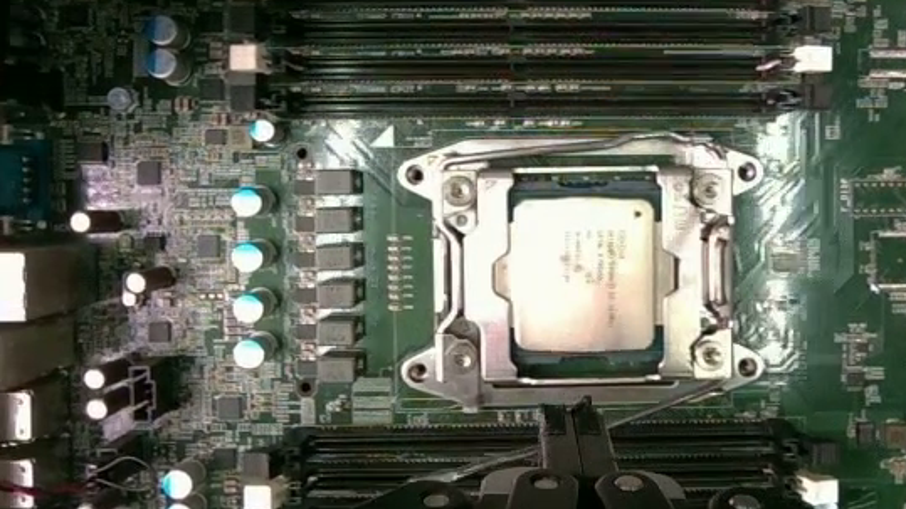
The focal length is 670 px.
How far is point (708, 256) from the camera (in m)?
0.185
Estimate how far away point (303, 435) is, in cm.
18.3
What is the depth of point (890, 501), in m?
0.194
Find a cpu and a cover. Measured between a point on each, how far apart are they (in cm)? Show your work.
Cpu: at (582, 279), depth ≈ 18.2 cm
Cover: at (474, 279), depth ≈ 18.3 cm
Gap across the image ≈ 2.9 cm
Depth gap = 18.3 − 18.2 = 0.1 cm
Straight-line distance = √(gap across the image² + depth gap²) = √(2.9² + 0.1²) = 2.9 cm
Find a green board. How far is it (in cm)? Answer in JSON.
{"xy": [873, 293], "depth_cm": 19.2}
